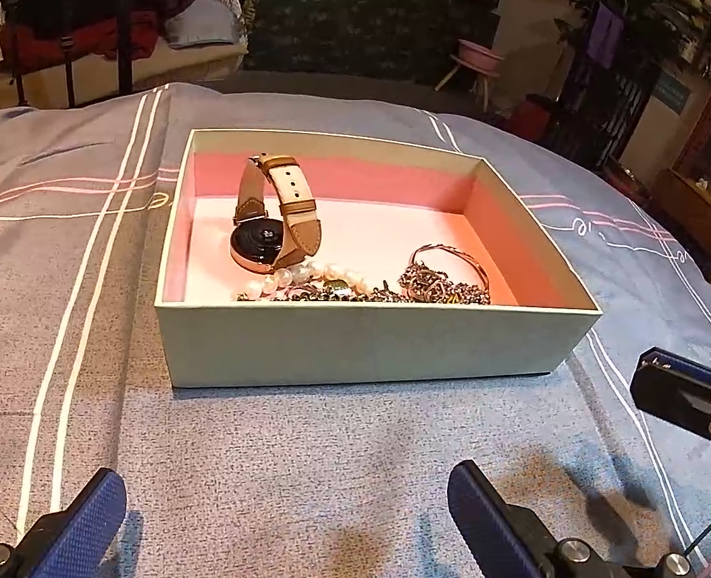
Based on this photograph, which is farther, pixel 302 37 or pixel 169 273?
pixel 302 37

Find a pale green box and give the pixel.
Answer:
(370, 349)

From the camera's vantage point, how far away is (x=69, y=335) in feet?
0.54

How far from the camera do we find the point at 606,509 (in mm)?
157

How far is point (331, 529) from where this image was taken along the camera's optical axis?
0.13 m

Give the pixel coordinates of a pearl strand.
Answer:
(286, 281)

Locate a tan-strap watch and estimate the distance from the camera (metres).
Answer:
(272, 227), 0.228 metres

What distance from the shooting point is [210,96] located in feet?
1.29

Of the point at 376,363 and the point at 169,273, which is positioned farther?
the point at 376,363

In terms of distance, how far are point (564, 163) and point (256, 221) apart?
0.48 metres

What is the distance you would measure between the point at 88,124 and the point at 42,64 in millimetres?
1079

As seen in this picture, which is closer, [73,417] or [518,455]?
[73,417]

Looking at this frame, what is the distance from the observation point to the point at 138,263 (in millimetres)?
208

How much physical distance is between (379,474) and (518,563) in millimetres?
85

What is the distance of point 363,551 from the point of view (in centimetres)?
12.2

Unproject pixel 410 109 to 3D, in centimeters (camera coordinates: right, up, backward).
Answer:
(7.5, 22.6, -48.5)

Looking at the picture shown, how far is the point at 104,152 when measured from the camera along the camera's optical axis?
0.29m

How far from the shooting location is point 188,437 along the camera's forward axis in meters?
0.14

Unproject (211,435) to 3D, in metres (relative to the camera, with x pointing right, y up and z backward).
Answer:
(-0.053, -0.054, -0.141)

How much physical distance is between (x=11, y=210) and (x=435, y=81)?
304.7 centimetres
